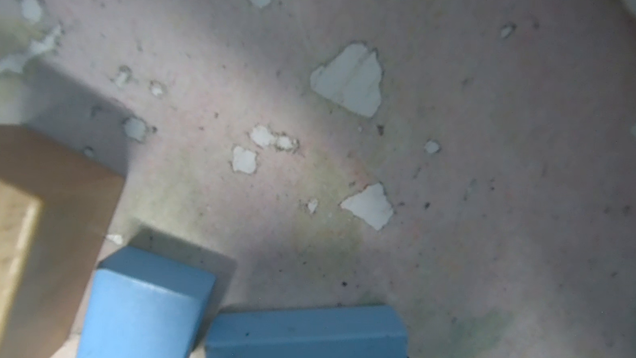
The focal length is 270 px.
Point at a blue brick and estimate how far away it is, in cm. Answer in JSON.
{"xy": [306, 352], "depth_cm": 8.0}
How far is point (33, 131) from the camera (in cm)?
7.4
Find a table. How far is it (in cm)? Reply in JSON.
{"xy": [454, 150], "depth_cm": 8.6}
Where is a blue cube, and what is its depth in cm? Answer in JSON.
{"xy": [146, 314], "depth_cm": 7.5}
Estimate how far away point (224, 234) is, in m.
0.086
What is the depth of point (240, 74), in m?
0.076
